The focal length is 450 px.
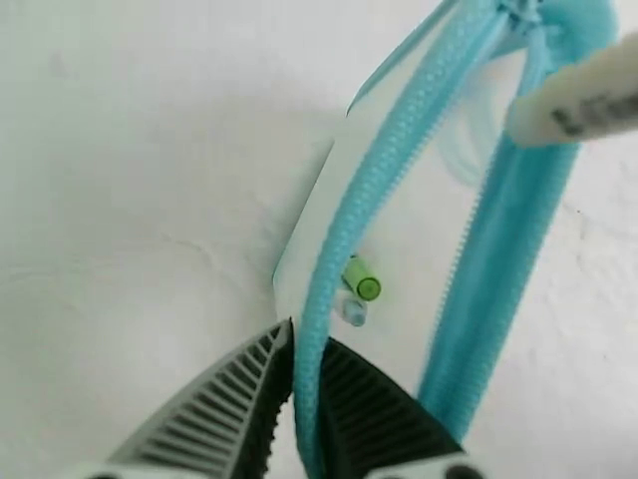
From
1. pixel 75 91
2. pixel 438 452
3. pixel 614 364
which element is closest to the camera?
pixel 438 452

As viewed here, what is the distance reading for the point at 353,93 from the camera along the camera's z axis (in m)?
0.309

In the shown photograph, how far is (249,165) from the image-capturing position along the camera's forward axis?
1.017 feet

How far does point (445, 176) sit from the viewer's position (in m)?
0.301

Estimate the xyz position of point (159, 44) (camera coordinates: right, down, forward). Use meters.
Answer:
(-0.116, -0.141, 0.327)

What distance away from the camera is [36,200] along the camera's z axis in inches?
12.56

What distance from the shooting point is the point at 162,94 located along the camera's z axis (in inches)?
12.66

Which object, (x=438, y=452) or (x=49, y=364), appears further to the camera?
(x=49, y=364)

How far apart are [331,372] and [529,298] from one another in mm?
220

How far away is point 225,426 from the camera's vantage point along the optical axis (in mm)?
91

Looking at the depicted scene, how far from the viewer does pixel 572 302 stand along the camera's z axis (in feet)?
0.936

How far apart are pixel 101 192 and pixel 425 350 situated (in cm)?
24.6

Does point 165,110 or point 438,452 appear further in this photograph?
point 165,110

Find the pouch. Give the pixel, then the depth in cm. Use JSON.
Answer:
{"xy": [419, 250], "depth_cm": 29.8}

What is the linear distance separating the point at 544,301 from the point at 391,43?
0.200 metres

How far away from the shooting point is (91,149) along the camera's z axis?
32.1 centimetres

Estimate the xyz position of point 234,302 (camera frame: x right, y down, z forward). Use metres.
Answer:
(-0.056, 0.042, 0.300)

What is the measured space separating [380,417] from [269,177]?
232 millimetres
